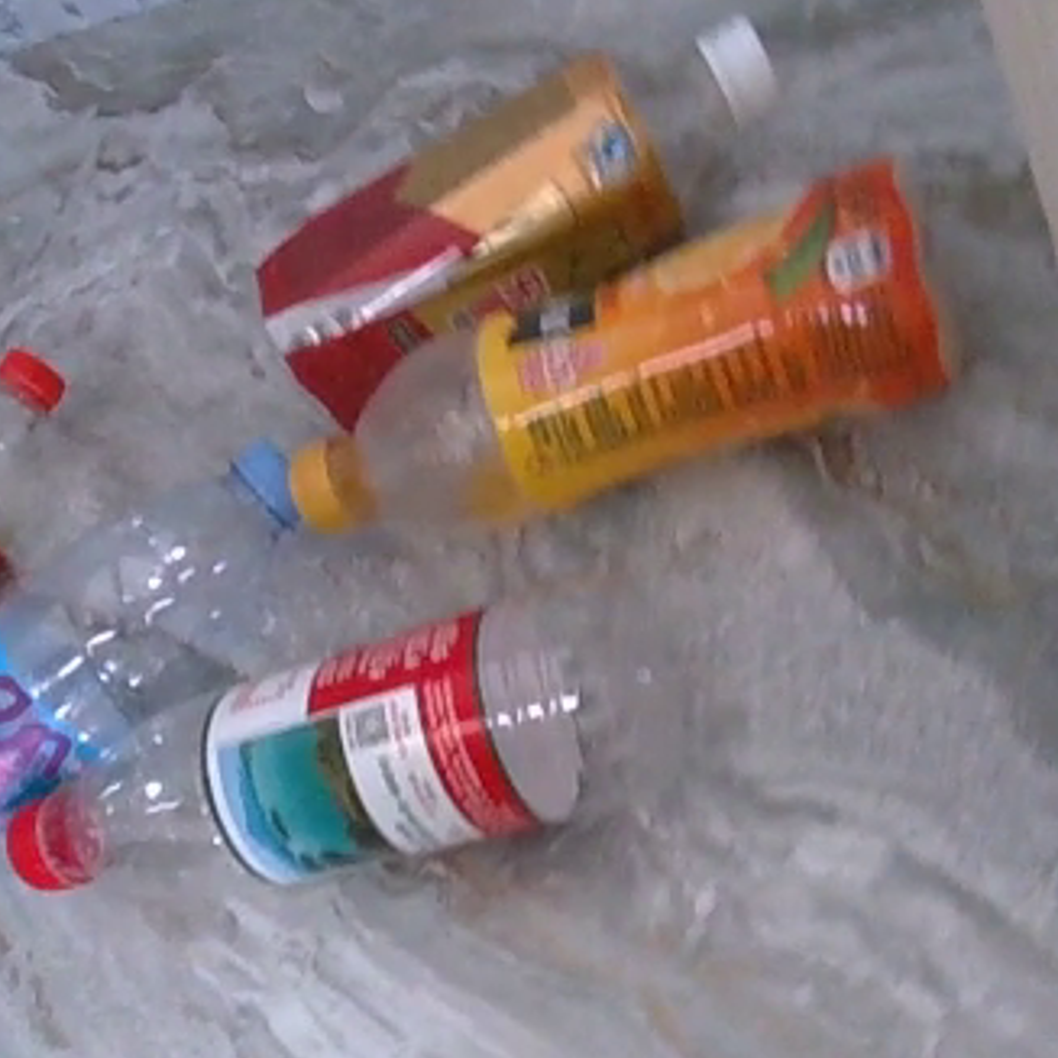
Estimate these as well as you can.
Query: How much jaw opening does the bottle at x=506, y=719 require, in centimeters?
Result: around 5.7 centimeters
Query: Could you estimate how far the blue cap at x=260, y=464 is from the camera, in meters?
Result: around 0.432 meters
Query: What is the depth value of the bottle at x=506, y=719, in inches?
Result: around 12.8 inches
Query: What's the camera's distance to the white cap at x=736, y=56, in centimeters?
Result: around 39.0 centimeters
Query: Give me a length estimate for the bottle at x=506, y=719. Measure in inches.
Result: around 8.8 inches
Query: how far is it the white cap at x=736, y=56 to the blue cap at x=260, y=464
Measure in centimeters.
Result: around 19.8 centimeters
